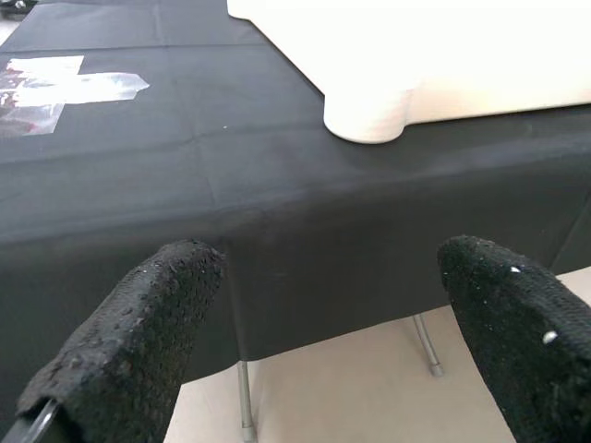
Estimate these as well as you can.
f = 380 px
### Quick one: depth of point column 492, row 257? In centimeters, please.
8.1 centimetres

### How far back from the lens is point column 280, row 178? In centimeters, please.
19.5 centimetres

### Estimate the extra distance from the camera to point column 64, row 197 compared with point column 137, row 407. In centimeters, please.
11.3 centimetres

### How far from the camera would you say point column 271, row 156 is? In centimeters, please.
20.8 centimetres

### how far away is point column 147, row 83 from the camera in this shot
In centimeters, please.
27.5 centimetres

